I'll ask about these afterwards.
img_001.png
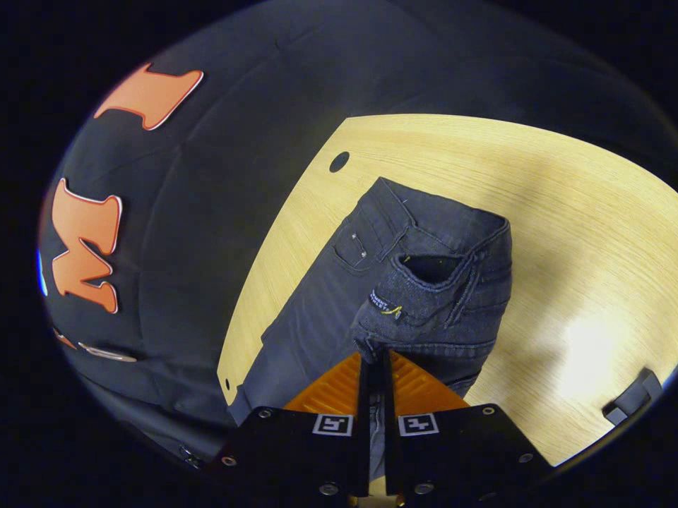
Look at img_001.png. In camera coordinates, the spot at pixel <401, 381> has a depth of 0.091 meters.
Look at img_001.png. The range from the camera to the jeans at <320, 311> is 0.296 meters.
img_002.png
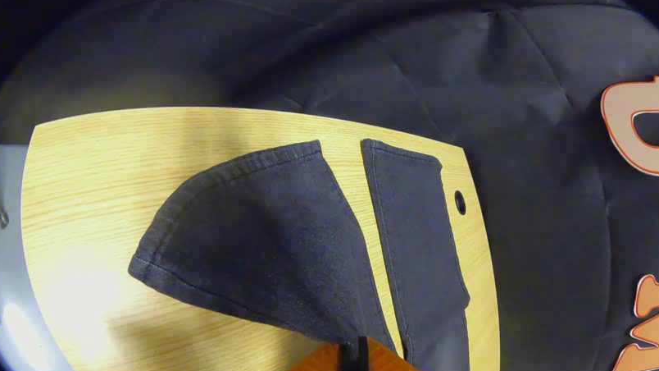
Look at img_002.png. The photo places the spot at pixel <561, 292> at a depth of 0.414 meters.
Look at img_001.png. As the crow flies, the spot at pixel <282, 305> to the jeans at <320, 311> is 0.140 meters.
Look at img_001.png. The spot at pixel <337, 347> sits 0.246 meters from the camera.
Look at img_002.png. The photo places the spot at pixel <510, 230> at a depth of 0.568 meters.
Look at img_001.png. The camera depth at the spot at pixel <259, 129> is 0.424 meters.
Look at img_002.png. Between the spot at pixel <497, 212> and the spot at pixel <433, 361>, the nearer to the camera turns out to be the spot at pixel <433, 361>.
